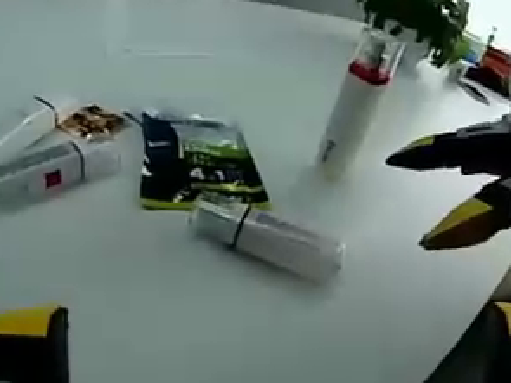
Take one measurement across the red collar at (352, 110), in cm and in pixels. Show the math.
Real span ~ 16.3 cm
Edge pixels: (325, 173), (387, 33)
Span in the image = sqrt((387 - 325)**2 + (173 - 33)**2) = 153 px
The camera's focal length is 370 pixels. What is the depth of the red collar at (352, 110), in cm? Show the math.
Distance = focal length * real span / span in the image = 370 * 16.3 / 153 = 39.4 cm
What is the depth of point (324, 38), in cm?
106.6
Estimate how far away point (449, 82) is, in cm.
113.0
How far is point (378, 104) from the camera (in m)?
0.365
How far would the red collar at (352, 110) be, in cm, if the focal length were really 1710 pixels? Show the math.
Distance = focal length * real span / span in the image = 1710 * 16.3 / 153 = 182.2 cm
